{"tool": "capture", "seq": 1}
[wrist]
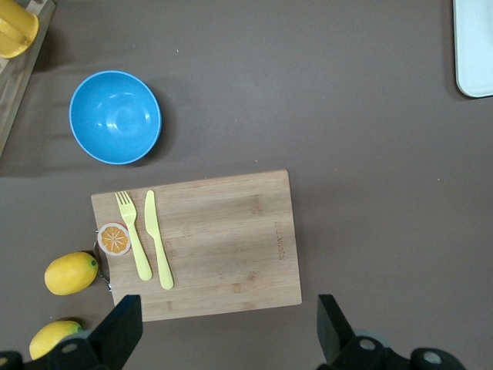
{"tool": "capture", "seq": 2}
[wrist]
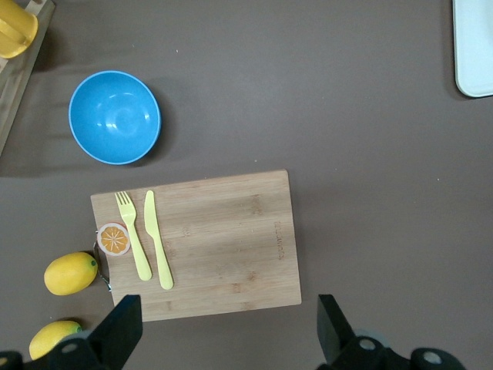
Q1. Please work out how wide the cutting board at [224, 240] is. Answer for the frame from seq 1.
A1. 0.324 meters

